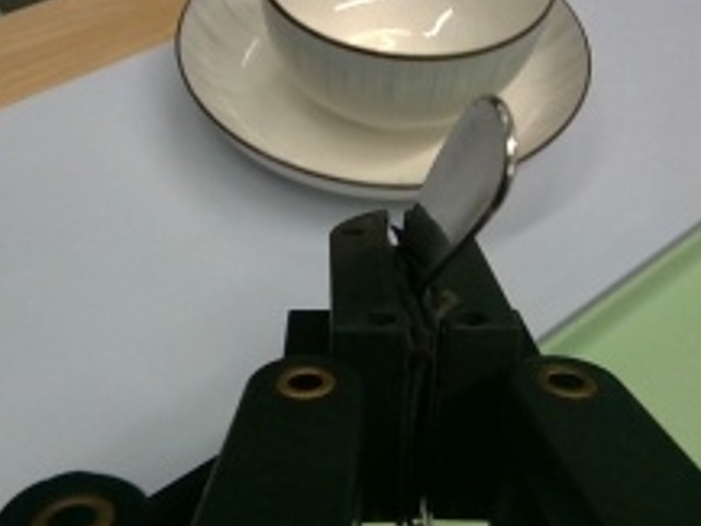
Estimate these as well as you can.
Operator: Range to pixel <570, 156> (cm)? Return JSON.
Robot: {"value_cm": 31.4}
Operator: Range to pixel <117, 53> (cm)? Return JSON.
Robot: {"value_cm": 36.8}
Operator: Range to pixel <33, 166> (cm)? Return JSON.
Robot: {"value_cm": 29.7}
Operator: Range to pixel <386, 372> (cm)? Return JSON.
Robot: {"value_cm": 8.3}
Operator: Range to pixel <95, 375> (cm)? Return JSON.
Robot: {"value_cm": 24.3}
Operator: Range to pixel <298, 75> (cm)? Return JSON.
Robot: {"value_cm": 26.9}
